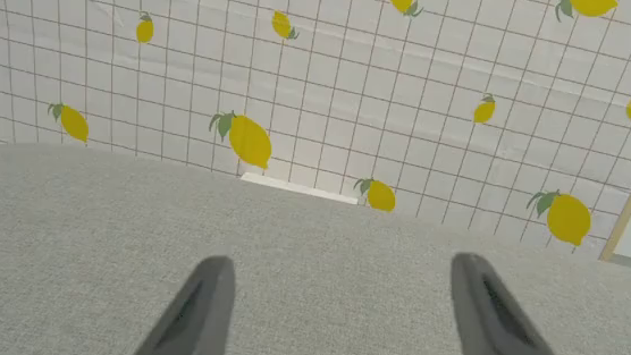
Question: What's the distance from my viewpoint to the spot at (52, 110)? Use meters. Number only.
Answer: 1.102

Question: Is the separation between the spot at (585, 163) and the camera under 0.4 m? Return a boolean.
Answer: False

